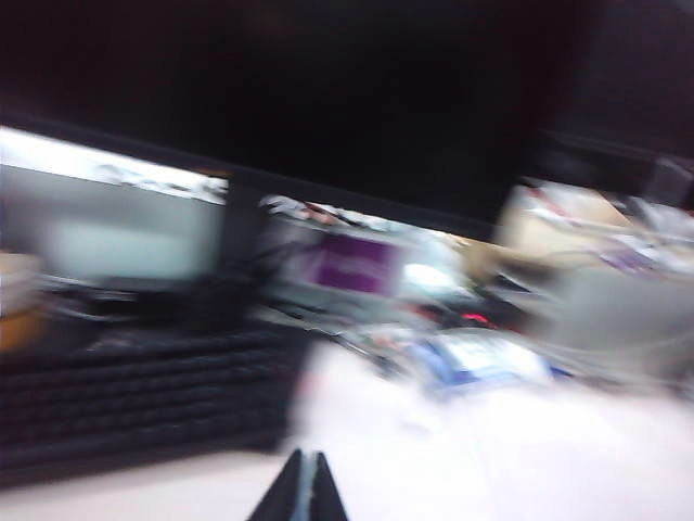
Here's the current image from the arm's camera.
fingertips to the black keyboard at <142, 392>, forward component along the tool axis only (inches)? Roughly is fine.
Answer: Along the tool axis, the black keyboard at <142, 392> sits beyond the tool tip by 12 inches.
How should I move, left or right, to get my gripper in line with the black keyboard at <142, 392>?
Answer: To bring the tool in line with the black keyboard at <142, 392>, nudge it left.
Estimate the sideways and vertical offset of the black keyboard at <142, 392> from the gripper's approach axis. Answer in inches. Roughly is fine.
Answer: The sideways and vertical offset from the gripper's axis to the black keyboard at <142, 392> is 8 inches to the left and 11 inches down.
